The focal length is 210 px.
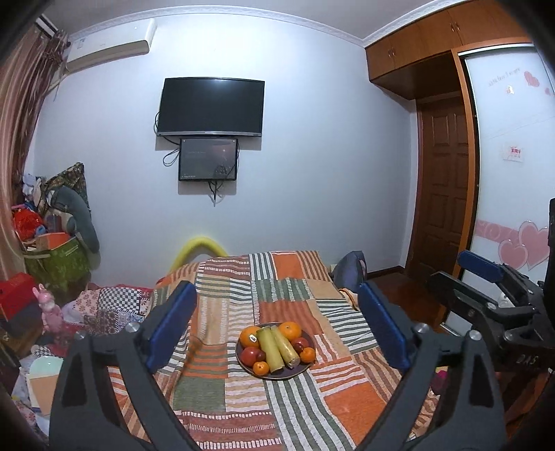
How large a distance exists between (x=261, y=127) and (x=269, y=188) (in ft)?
1.47

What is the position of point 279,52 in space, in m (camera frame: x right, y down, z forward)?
(0.013, -1.413, 1.337)

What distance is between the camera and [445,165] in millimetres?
1570

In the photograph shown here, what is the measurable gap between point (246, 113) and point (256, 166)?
39.1 centimetres

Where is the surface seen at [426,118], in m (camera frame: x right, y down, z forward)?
(1.610, -1.149, 1.690)

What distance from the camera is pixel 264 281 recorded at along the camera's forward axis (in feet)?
2.54

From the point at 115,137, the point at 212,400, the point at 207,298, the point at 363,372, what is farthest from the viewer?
the point at 115,137

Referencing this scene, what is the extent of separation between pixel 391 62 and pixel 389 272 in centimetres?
221.8

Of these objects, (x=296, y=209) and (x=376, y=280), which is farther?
(x=376, y=280)

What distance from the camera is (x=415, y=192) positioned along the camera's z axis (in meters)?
2.00

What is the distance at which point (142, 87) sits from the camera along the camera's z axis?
3.581 ft

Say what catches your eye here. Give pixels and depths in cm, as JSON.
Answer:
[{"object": "dark round plate", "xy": [309, 338], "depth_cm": 48.8}, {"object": "wooden door", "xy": [447, 187], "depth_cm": 156.8}, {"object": "yellow headrail", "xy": [199, 245], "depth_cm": 146.2}, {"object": "patchwork striped bedspread", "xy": [243, 399], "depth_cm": 31.1}, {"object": "TV", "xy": [210, 108], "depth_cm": 123.7}]

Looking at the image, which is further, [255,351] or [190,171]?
[190,171]

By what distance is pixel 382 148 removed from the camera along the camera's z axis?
1.82m

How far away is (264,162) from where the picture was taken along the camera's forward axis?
1.51 meters

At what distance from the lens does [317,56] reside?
1431 mm

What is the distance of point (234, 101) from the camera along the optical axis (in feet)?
4.19

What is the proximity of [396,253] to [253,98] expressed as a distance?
2.17 meters
